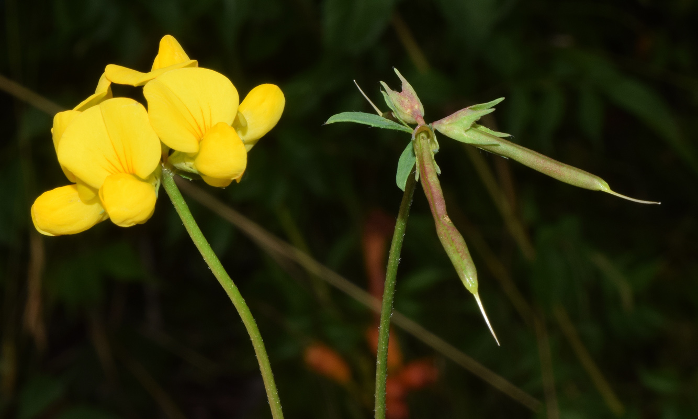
- Need the seed pod @ column 531, row 159's length.
A) 7.8 centimeters
B) 4.2 centimeters
C) 2.3 centimeters
- C
- Estimate the physical length of the green seed pod @ column 442, row 217 from the picture.
A) 3.3 centimeters
B) 5.0 centimeters
C) 2.2 centimeters
- C
- Check the length of the yellow flower cluster @ column 136, row 135.
A) 4.4 centimeters
B) 6.3 centimeters
C) 3.1 centimeters
D) 9.1 centimeters
- C
- The yellow flower @ column 210, row 121 — how wide is it in reality?
- 1.1 centimeters
- how long is the umbel of pods @ column 429, row 167
A) 1.9 centimeters
B) 1.1 centimeters
C) 3.3 centimeters
- C
- What depth does the camera see the yellow flower cluster @ column 136, row 135 at?
A) 6.6 centimeters
B) 15.0 centimeters
C) 10.0 centimeters
- C
